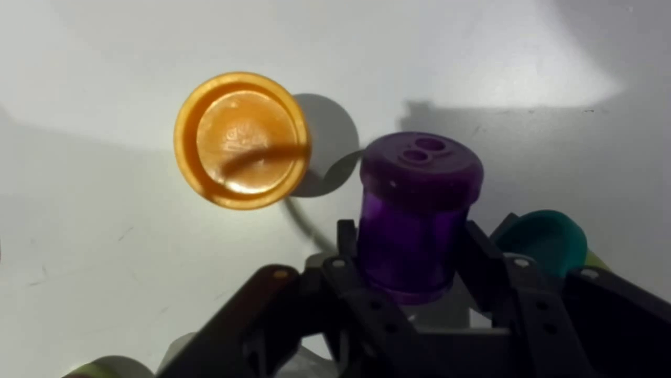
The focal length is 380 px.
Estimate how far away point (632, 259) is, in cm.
18.6
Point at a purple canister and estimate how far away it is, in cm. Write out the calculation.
Position in the image: (422, 172)
Edge pixels: (362, 205), (461, 230)
Span in the image = sqrt((461 - 362)^2 + (230 - 205)^2) = 102 px
True span: about 3.8 cm
Depth = focal length * true span / span in the image = 380 * 3.8 / 102 = 14.2 cm
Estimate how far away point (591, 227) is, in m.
0.186
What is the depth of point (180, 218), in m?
0.201
